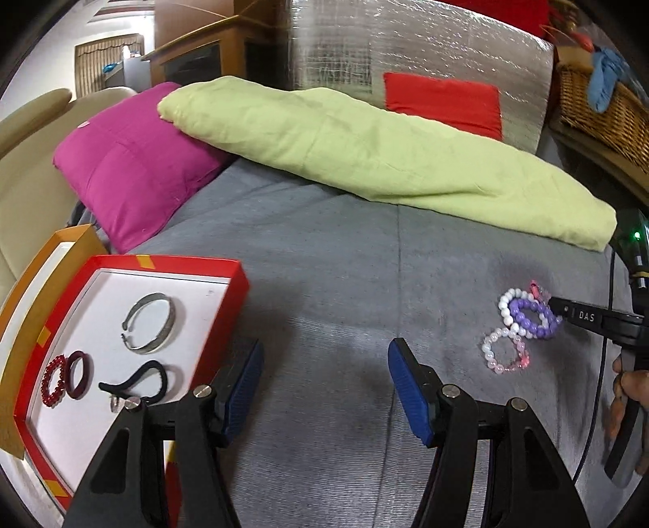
The spot at pixel column 417, row 210 lies at roughly 32 centimetres from the camera.
The spot at pixel column 379, row 251 lies at roughly 26 centimetres from the camera.
The spot at pixel column 206, row 401 lies at roughly 7 centimetres from the camera.
The spot at pixel column 411, row 83 lies at roughly 59 centimetres from the camera.
The spot at pixel column 319, row 280 lies at roughly 23 centimetres from the camera.
The spot at pixel column 231, row 406 lies at roughly 7 centimetres from the camera.
A string stretched from the spot at pixel column 411, row 83 to the spot at pixel column 231, row 406 would measure 91 centimetres.
Looking through the camera, the spot at pixel column 421, row 371 is about 9 centimetres away.
